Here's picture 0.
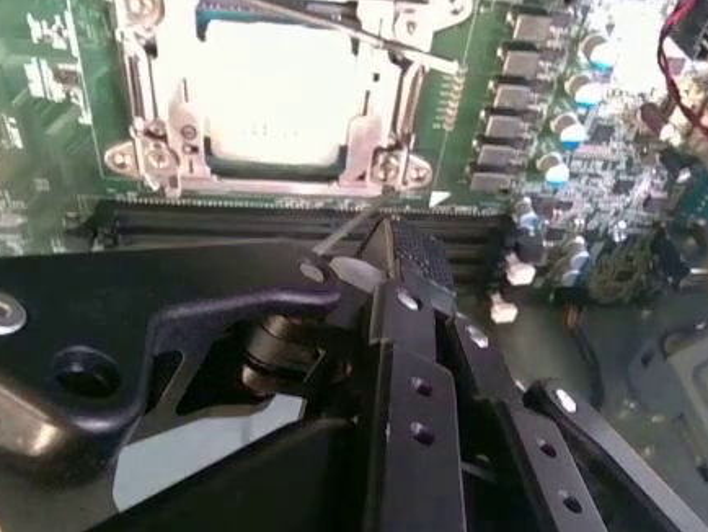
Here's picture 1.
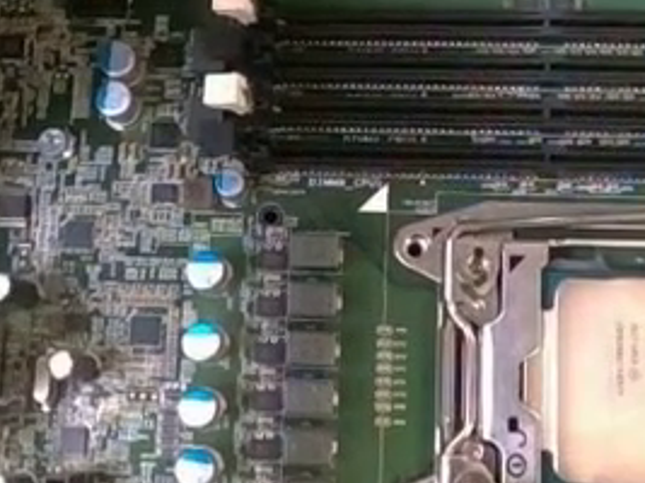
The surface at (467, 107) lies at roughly 8.2 in from the camera.
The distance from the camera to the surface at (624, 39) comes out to 8.2 in.
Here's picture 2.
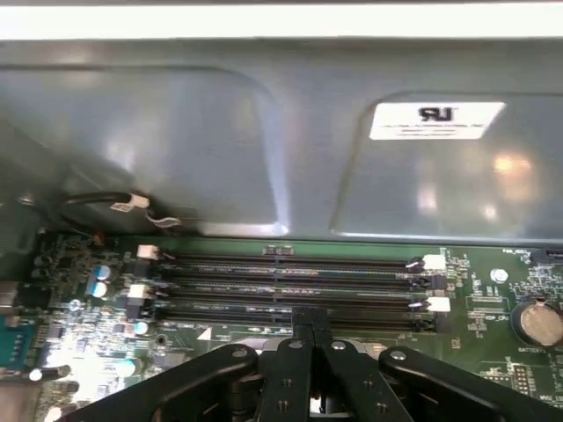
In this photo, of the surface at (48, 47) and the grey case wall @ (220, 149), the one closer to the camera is the surface at (48, 47).
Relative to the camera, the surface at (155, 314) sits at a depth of 7.0 in.
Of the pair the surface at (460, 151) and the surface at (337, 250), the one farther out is the surface at (337, 250).
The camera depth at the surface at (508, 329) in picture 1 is 7.7 in.
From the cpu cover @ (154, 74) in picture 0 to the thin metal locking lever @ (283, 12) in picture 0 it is 1.6 in.
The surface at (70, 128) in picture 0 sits 7.6 in from the camera.
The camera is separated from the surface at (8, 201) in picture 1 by 8.4 in.
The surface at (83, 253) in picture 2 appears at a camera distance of 7.8 in.
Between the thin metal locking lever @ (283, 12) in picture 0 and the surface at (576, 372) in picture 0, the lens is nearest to the thin metal locking lever @ (283, 12) in picture 0.
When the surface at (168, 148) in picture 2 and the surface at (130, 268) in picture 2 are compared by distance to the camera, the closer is the surface at (168, 148) in picture 2.
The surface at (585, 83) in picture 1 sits 8.2 in from the camera.
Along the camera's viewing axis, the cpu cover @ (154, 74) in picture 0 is 7.0 in out.
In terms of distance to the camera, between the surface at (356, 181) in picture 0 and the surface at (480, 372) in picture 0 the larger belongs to the surface at (356, 181) in picture 0.
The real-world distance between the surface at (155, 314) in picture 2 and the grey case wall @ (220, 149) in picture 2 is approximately 4.2 in.
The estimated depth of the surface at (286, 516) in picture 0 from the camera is 2.7 in.
